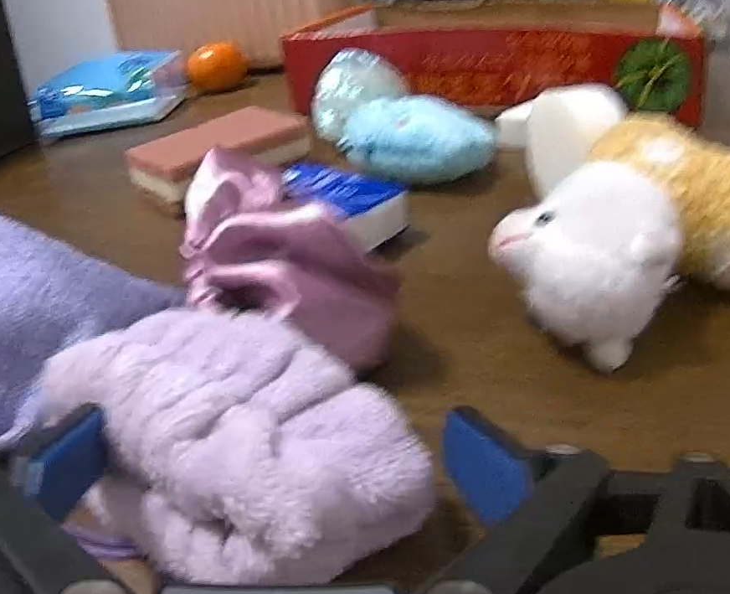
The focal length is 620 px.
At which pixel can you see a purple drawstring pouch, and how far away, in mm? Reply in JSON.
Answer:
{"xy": [11, 308], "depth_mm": 178}

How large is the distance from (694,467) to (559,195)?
143mm

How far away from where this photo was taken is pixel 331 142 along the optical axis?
1.441 ft

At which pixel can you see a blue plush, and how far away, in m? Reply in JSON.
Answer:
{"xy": [413, 141], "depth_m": 0.329}

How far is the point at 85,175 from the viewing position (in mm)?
455

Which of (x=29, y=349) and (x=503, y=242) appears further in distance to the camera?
(x=503, y=242)

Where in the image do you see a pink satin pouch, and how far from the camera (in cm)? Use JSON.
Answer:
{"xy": [279, 250], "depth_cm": 19.1}

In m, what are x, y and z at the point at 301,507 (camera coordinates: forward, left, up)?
(0.109, 0.011, -0.038)

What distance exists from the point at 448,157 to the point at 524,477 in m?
0.247

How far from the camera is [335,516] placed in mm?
113

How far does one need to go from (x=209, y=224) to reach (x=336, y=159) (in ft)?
0.638

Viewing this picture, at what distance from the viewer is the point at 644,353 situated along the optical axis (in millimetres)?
207

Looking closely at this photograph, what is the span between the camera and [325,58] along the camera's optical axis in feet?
1.515

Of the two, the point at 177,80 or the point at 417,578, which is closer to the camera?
the point at 417,578

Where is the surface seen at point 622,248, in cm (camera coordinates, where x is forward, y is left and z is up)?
(18.7, -8.3, 1.5)

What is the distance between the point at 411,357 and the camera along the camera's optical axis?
22.0 centimetres

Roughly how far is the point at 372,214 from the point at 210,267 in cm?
9.9

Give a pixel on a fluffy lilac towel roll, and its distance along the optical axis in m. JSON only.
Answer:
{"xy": [245, 426], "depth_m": 0.120}

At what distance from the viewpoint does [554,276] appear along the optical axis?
0.194 m

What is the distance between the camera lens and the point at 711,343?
0.675ft

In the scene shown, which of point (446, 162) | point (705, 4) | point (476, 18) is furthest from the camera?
point (705, 4)
